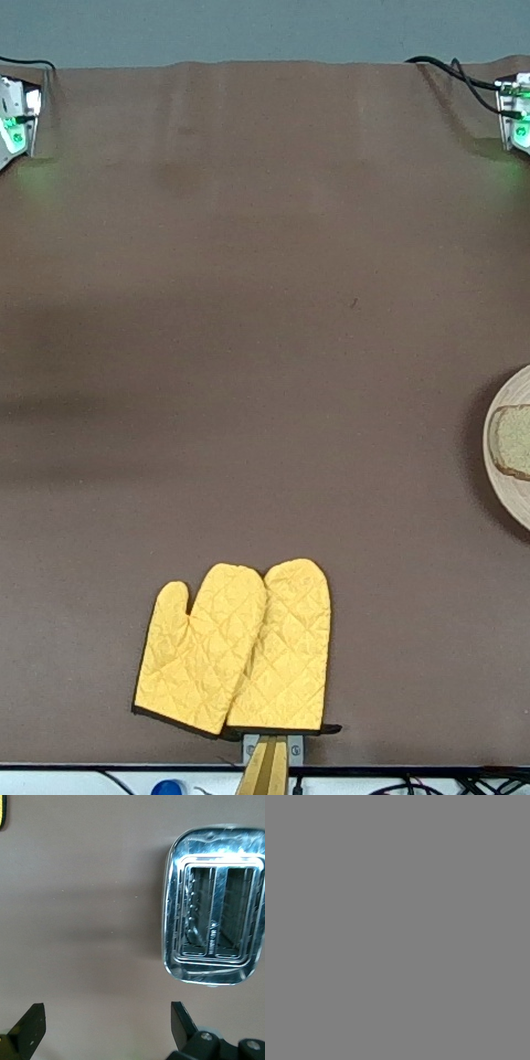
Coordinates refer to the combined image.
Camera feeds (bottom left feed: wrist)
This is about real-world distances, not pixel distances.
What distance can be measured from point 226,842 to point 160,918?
0.821 feet

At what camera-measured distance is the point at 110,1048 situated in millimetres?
643

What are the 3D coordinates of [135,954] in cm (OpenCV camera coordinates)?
(0.7, 6.9, 55.5)

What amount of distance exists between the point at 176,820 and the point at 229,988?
0.42m

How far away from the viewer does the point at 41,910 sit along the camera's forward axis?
0.55 meters

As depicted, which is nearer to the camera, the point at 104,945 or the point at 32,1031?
the point at 32,1031

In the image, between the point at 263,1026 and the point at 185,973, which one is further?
the point at 263,1026

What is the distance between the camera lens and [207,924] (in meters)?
0.34

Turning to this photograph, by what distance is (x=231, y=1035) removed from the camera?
0.58 metres

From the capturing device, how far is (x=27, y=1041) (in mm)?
118

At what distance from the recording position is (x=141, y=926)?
53.3 cm

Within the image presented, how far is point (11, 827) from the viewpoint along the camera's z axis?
19.90 inches

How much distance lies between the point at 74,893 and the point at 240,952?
387 millimetres

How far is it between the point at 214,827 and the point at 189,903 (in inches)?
4.48

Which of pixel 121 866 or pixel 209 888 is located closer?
pixel 209 888

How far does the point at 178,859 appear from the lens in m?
0.32

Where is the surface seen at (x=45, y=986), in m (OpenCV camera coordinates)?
(-0.255, 0.174, 0.612)
